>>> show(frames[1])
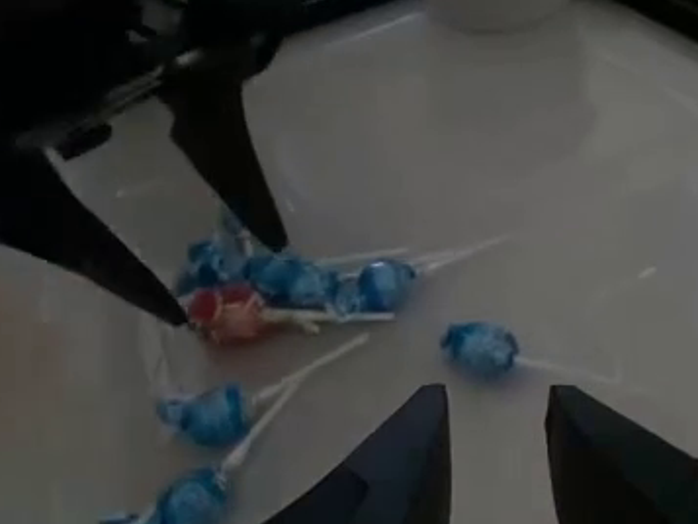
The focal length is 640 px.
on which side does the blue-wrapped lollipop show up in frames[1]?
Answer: right
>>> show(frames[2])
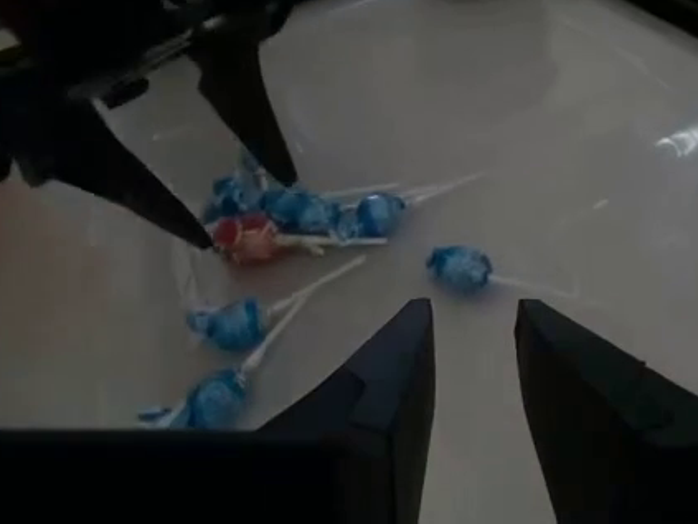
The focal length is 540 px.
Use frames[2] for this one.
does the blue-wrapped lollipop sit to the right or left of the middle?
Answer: right
